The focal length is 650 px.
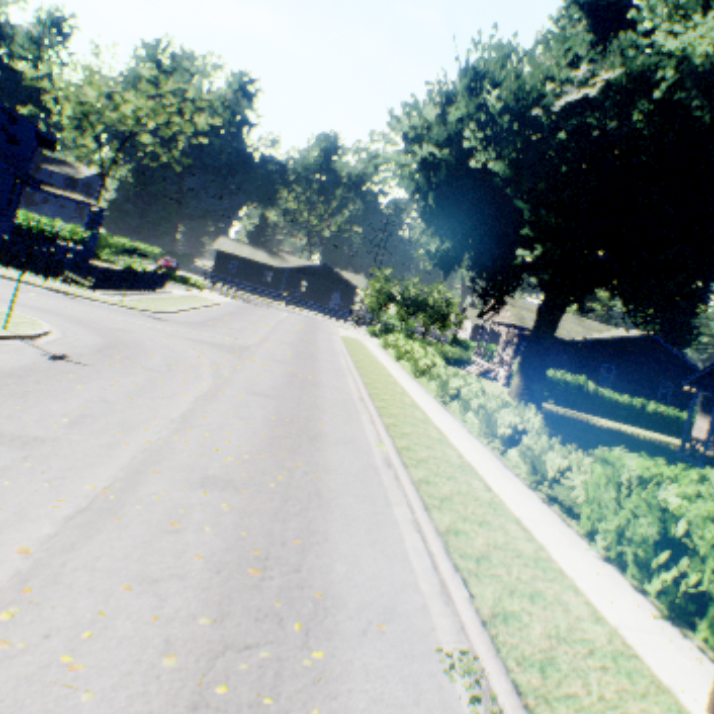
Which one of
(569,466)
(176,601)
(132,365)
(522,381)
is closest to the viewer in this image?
(176,601)

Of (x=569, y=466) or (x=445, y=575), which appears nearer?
(x=445, y=575)

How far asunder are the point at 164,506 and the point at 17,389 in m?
5.27

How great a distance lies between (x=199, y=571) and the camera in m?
7.28

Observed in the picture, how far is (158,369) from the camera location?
1804 centimetres

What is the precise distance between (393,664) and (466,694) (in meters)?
0.72

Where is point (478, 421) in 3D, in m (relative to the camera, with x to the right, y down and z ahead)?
(4.00, 2.04, 20.56)

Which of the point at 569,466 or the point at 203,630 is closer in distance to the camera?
the point at 203,630

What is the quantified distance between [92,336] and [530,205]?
17.3 meters

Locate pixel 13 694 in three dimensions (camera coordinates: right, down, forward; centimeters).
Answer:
(-221, 223, 494)

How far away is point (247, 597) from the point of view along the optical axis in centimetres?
694

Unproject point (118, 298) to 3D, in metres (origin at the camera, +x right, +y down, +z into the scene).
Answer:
(-10.87, -2.90, 32.80)

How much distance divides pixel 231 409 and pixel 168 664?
9939mm

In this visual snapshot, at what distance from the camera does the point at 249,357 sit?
25.1m

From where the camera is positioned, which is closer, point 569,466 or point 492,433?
point 569,466

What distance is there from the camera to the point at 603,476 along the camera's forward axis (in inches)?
473

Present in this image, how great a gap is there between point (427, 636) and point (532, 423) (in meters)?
12.0

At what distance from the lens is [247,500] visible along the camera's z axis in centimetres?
973

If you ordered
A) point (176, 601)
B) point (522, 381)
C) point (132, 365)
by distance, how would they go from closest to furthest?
point (176, 601) → point (132, 365) → point (522, 381)

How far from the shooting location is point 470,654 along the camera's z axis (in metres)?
6.77

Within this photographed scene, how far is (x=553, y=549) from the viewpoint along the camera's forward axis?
10.5 metres

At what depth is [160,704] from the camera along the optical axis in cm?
512

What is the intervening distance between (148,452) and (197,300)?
36.3 meters
